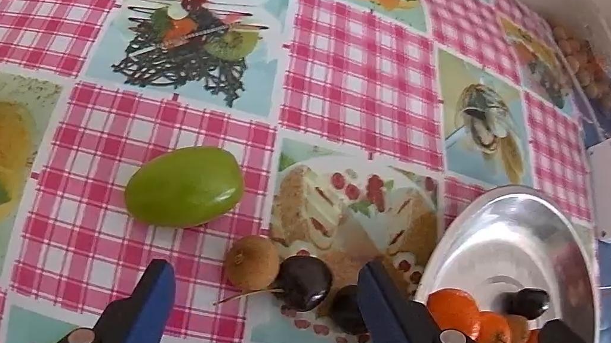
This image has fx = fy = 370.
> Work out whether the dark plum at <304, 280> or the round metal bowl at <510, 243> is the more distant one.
The round metal bowl.
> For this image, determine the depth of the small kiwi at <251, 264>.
16.4 cm.
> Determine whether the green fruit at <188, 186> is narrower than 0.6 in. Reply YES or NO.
NO.
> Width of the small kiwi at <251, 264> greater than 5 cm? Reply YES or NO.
NO.
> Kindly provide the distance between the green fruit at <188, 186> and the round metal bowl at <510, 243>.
24.0 cm.
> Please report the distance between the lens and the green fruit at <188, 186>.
16.1 cm.
